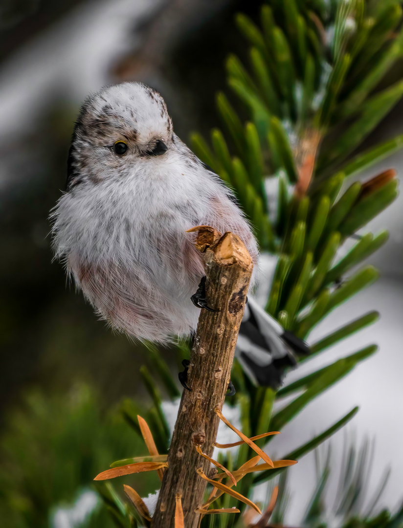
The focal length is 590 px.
<question>What depth does the camera see the orange dried needle @ (149,442) at? Reply in plain English.</question>
<answer>5.6 in.</answer>
<question>Give me the width of the white fluffy bird, please. Reply in plain English.</question>
<answer>I'd say 2.0 in.</answer>
